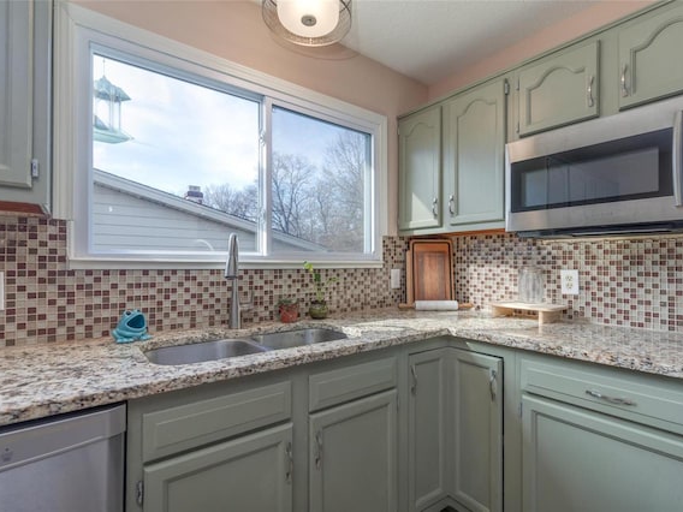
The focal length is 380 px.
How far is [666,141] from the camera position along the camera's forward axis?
1291 mm

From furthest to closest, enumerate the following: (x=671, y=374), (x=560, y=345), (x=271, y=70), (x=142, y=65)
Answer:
(x=271, y=70) → (x=142, y=65) → (x=560, y=345) → (x=671, y=374)

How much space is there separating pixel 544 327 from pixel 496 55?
5.46 ft

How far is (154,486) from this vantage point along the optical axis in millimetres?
993

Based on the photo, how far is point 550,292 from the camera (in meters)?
2.01

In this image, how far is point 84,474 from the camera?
2.94 feet

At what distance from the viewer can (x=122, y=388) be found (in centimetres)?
93

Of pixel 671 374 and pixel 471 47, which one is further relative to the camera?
pixel 471 47

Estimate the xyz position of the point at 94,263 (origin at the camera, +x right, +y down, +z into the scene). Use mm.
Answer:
(-933, 29, 1449)

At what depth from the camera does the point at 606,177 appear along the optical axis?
1449mm

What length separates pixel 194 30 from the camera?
5.62ft

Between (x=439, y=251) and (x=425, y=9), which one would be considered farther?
(x=439, y=251)

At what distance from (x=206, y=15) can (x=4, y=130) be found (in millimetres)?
1080

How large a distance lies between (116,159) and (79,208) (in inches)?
10.6

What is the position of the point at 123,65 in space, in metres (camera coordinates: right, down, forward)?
(-0.91, -0.80, 1.60)

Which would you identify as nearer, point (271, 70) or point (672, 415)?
point (672, 415)

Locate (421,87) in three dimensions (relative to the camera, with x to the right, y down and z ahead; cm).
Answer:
(58, -122, 270)

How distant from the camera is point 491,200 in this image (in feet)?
6.34

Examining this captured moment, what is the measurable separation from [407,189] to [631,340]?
4.73ft

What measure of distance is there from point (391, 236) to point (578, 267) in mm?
1077

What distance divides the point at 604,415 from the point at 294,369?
3.50ft

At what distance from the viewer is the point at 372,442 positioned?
1.49 m

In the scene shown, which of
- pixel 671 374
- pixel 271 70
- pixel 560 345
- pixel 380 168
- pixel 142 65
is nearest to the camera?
pixel 671 374
